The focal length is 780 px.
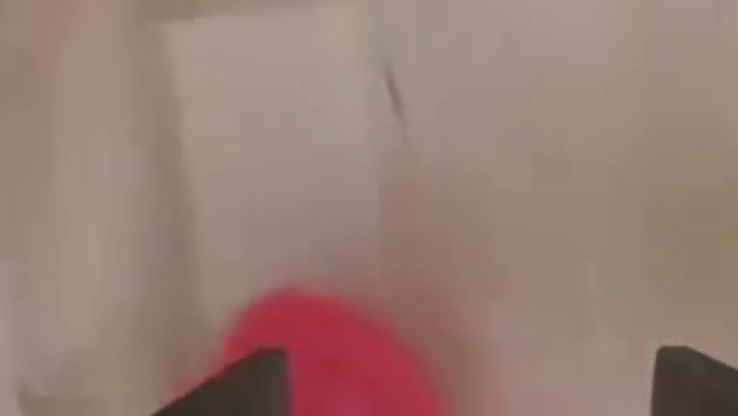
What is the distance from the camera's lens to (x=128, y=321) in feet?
0.580

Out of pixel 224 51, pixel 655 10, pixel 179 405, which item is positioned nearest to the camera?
pixel 179 405

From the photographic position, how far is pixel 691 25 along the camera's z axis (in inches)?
5.52

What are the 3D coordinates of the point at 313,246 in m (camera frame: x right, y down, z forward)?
(-0.011, 0.008, 0.164)

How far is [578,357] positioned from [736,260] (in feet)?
0.117

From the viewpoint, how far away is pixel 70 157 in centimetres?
17.4

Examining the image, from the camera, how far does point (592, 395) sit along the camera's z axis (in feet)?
0.506

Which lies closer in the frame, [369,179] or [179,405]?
[179,405]

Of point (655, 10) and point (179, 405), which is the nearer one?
point (179, 405)

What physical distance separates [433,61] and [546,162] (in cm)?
2.9

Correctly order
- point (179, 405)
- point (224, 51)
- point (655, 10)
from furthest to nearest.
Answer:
point (224, 51)
point (655, 10)
point (179, 405)

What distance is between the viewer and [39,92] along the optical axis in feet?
0.570

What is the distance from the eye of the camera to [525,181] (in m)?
0.151

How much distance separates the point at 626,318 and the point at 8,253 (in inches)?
5.39

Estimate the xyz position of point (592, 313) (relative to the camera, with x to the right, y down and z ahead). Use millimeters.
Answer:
(45, 21, 152)

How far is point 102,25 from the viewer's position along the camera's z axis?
16.8 cm

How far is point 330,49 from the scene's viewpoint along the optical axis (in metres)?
0.157

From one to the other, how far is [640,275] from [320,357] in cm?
6.6

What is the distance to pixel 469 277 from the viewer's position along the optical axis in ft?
0.515

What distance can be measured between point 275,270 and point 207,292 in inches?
0.65

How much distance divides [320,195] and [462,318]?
39 mm

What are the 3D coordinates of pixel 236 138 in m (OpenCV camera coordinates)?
(-0.027, -0.014, 0.164)

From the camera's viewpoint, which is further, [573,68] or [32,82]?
[32,82]
